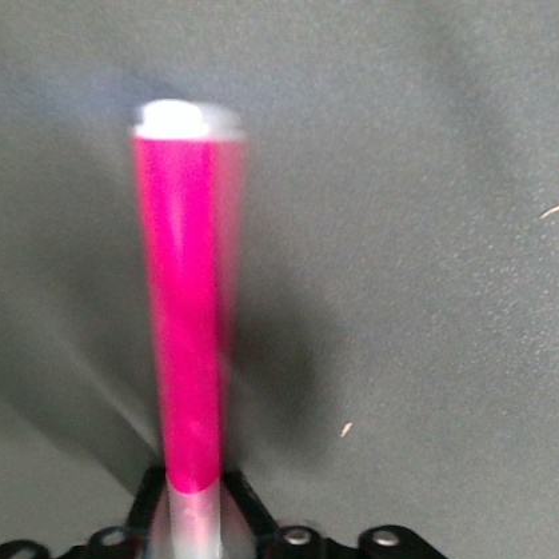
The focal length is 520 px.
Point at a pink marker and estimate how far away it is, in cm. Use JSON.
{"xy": [188, 335], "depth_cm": 12.2}
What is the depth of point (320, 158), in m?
0.111
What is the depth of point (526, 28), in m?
0.096
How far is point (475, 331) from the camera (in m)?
0.124
